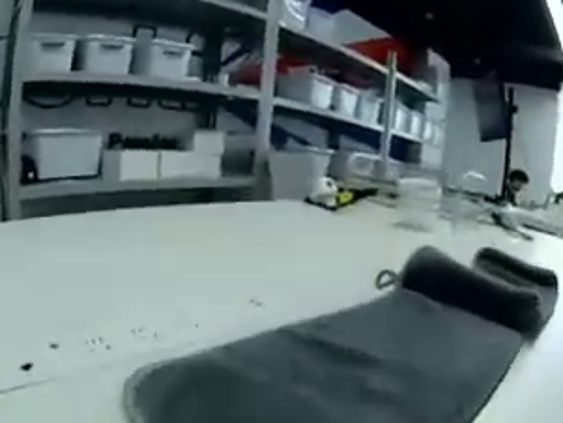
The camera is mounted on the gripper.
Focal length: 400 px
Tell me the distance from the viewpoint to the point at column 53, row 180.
187 cm

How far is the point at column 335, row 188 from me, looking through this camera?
119 cm

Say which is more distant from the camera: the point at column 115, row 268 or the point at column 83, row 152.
the point at column 83, row 152

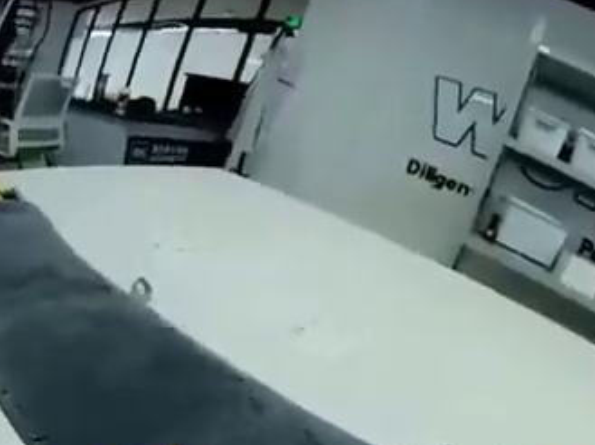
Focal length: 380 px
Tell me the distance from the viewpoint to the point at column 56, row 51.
549 cm

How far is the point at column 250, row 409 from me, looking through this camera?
25 cm

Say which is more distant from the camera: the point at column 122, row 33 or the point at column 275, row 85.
the point at column 122, row 33

